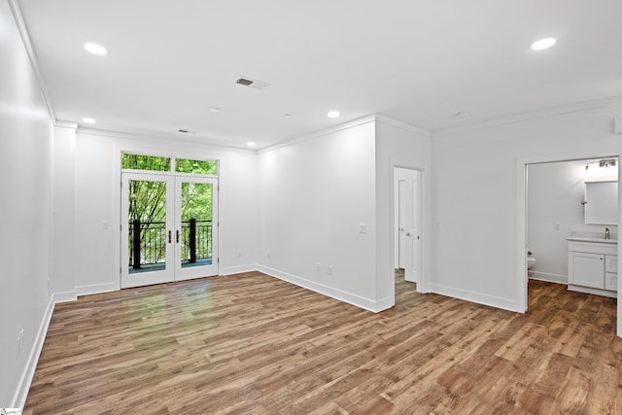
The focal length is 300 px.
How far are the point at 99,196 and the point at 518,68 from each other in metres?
6.17

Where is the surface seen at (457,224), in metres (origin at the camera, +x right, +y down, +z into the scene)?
(2.40, 0.29, 4.88)

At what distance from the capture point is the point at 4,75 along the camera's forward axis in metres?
1.82

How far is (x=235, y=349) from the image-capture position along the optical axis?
10.2 feet

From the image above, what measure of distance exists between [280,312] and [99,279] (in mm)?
3336

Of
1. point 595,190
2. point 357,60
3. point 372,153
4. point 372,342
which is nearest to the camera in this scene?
point 357,60

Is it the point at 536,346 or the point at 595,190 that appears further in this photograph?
the point at 595,190

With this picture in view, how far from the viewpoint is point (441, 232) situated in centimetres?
508

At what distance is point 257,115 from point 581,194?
19.4 ft

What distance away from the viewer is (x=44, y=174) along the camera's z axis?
351cm

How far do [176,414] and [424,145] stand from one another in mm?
4867

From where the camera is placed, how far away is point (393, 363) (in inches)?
111

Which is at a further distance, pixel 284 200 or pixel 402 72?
pixel 284 200

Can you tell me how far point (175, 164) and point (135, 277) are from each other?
2248 millimetres

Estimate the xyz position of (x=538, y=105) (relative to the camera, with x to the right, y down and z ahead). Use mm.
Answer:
(2913, -1304, 3799)

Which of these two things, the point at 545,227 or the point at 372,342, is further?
the point at 545,227

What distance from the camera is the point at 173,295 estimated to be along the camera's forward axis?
4969 millimetres

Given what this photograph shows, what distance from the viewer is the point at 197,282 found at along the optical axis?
19.2ft

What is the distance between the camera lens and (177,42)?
7.89ft

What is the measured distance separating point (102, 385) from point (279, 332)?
5.62 ft

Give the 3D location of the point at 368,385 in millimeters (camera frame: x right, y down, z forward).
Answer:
(483, 1484, 2480)

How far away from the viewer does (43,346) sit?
123 inches

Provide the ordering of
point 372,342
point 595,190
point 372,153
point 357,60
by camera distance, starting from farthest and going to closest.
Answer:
point 595,190 > point 372,153 > point 372,342 > point 357,60
